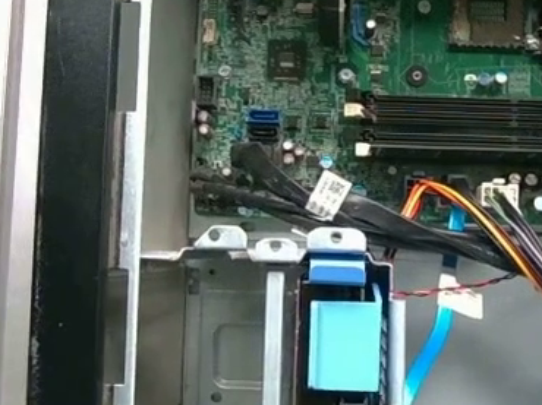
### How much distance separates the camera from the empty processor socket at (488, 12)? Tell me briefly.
The distance between the lens and the empty processor socket at (488, 12) is 316 millimeters.

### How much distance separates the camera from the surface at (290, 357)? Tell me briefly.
The distance between the lens and the surface at (290, 357) is 179 millimeters.

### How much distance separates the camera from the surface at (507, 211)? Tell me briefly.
The distance between the lens and the surface at (507, 211) is 267 millimeters.

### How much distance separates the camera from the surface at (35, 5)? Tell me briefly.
The distance between the lens and the surface at (35, 5) is 363 millimeters.

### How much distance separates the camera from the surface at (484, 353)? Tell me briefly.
The distance between the lens and the surface at (484, 353) is 320 millimeters.

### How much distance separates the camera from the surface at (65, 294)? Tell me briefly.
The distance between the lens and the surface at (65, 294) is 163 millimeters.

